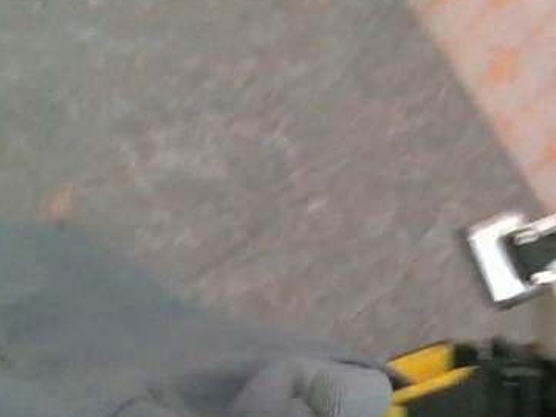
Question: Tell me the distance from the viewpoint to the spot at pixel (x=41, y=121). Report lengths in meters.
Answer: 0.42 m

Question: Tell me the distance from the viewpoint to the spot at pixel (x=508, y=394). Report lengths in meters.
Answer: 0.23 m

Question: Tell me the distance from the viewpoint to the spot at pixel (x=435, y=172). Report lengths in meters.
Answer: 0.63 m

Question: Tell me the distance from the viewpoint to the spot at pixel (x=54, y=208). Report lengths in meters.
Answer: 0.39 m

Question: Tell me the distance from the viewpoint to the spot at pixel (x=47, y=317). Report lengths in meters.
Answer: 0.33 m

